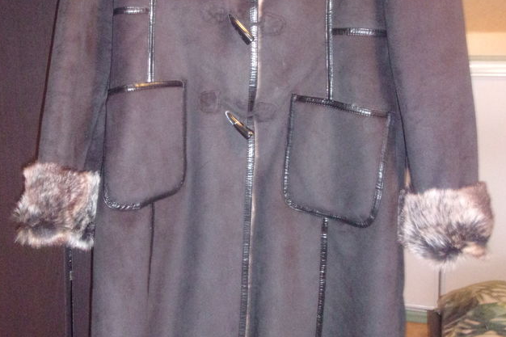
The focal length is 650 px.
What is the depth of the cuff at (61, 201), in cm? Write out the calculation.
Endpoints: (53, 162), (53, 246)
True span ≈ 12.6 cm
Apparent span = 246 − 162 = 84 px
Distance from the camera = focal length × true span / apparent span = 650 × 12.6 / 84 = 97.5 cm
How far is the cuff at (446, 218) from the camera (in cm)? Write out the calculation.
Endpoints: (398, 223), (494, 223)
True span ≈ 14.2 cm
Apparent span = 494 − 398 = 96 px
Distance from the camera = focal length × true span / apparent span = 650 × 14.2 / 96 = 96.1 cm
